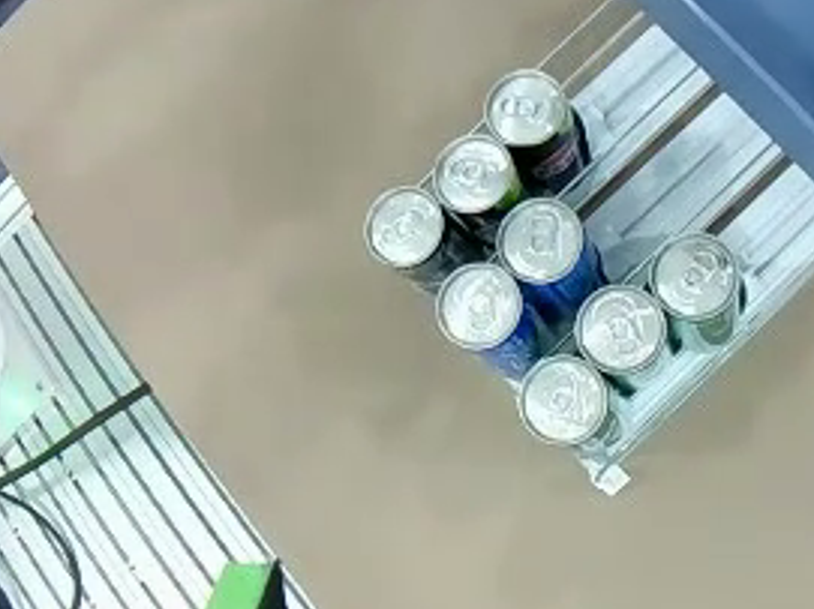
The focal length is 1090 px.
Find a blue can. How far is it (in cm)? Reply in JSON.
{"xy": [548, 250], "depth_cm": 63.4}
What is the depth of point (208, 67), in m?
0.862
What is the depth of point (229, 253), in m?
0.826
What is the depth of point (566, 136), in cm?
69.1
